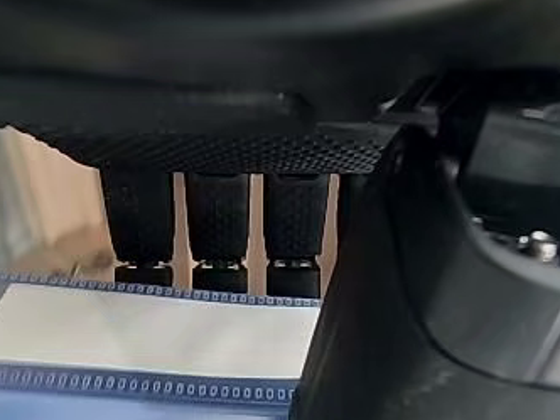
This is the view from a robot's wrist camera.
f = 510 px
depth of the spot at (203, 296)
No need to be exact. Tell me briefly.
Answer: The depth at the spot at (203, 296) is 0.12 meters.
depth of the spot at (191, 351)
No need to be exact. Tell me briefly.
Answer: The depth at the spot at (191, 351) is 0.11 meters.
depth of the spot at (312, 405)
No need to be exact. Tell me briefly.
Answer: The depth at the spot at (312, 405) is 0.08 meters.
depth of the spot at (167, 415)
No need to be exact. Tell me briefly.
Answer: The depth at the spot at (167, 415) is 0.10 meters.
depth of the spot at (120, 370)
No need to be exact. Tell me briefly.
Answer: The depth at the spot at (120, 370) is 0.10 meters.
